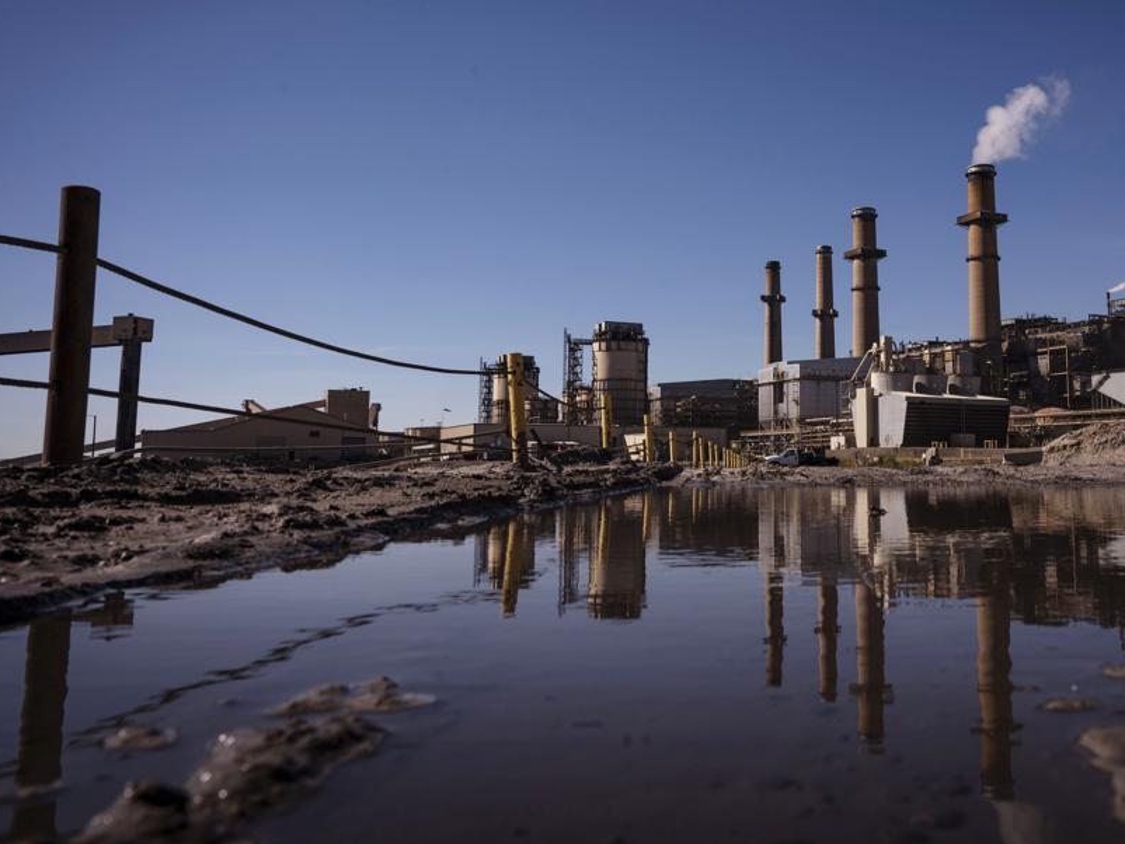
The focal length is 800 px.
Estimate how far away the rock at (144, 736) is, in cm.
186.5
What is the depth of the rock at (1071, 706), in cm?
212.7
